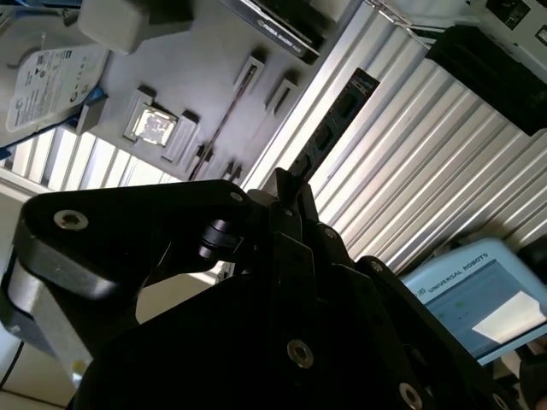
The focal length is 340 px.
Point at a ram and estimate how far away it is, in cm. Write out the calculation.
Position in the image: (337, 119)
Endpoints: (298, 175), (368, 75)
Size in pixels = √((368 − 298)² + (175 − 75)²) = 122 px
Real size ≈ 5.0 cm
Depth = focal length × real size ÷ size in pixels = 340 × 5.0 ÷ 122 = 13.9 cm
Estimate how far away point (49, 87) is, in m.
0.245
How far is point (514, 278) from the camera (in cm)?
41.1
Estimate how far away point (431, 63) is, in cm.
31.6
